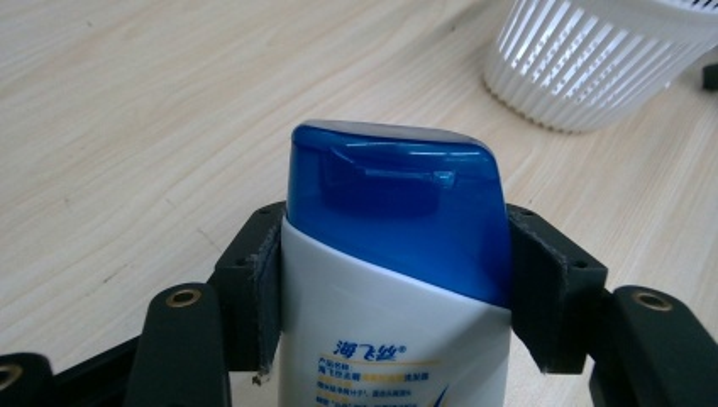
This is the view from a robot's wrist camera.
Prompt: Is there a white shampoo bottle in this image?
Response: Yep

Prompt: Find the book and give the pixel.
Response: No book in view

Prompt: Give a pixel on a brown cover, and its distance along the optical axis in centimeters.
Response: No brown cover in view

